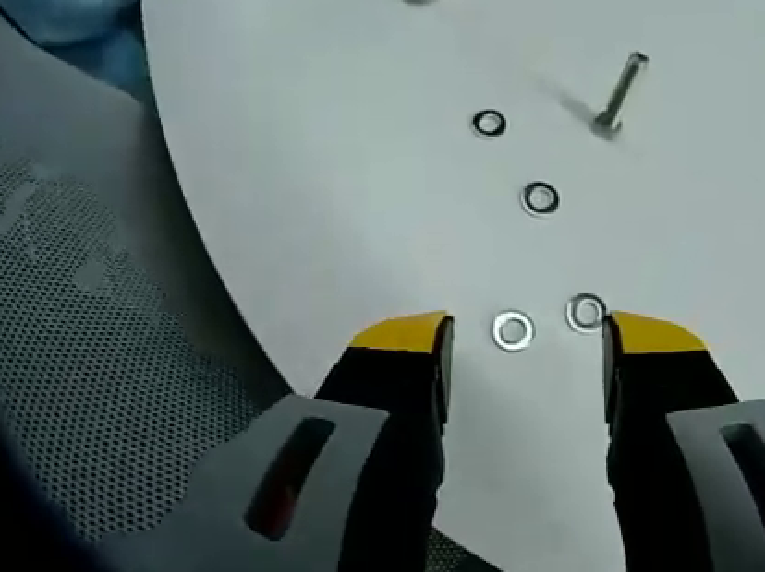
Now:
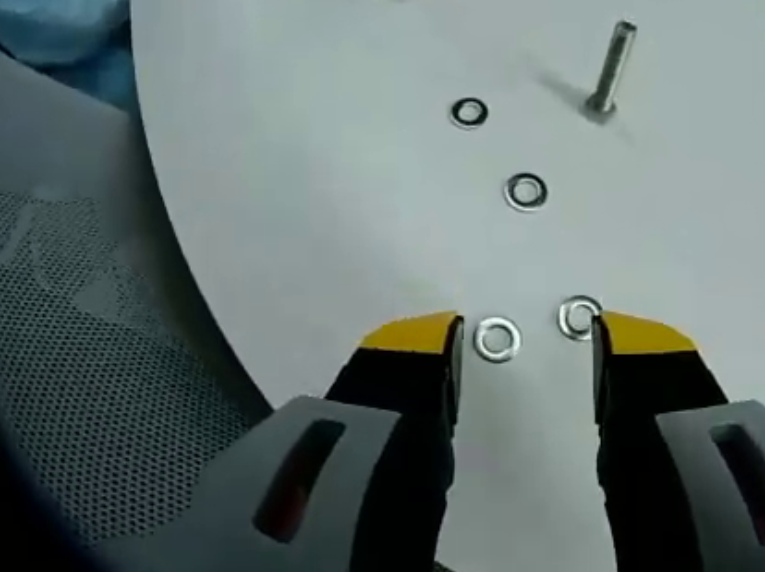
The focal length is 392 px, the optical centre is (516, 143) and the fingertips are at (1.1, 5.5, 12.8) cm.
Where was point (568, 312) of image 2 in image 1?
[575, 309]
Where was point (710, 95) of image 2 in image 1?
[709, 116]
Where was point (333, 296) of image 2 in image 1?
[354, 288]
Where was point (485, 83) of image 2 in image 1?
[502, 96]
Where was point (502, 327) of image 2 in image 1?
[517, 320]
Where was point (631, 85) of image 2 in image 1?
[638, 104]
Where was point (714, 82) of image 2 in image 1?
[713, 104]
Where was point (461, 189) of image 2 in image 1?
[477, 196]
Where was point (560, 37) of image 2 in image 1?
[571, 53]
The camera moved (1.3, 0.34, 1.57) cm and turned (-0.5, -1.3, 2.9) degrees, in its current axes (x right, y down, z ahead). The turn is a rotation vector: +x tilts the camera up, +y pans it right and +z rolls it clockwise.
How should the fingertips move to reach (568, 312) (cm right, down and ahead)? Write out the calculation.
Same point in image 1: (575, 309)
Lens distortion: too large to triangulate
Estimated depth ≈ 14.8 cm
Right of the camera ≈ 2.1 cm
Down from the camera ≈ 6.9 cm
From the fingertips = (right, down, depth) − fingertips = (2.1, 6.9, 14.8) − (1.1, 5.5, 12.8) = (1.0, 1.4, 2.0) cm
Is that point where the fingertips would close? no
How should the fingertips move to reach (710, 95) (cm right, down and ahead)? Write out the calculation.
Same point in image 1: (709, 116)
Lens distortion: too large to triangulate
Estimated depth ≈ 21.4 cm
Right of the camera ≈ 11.7 cm
Down from the camera ≈ -2.9 cm
From the fingertips = (right, down, depth) − fingertips = (11.7, -2.9, 21.4) − (1.1, 5.5, 12.8) = (10.6, -8.4, 8.6) cm
Is that point where the fingertips would close? no
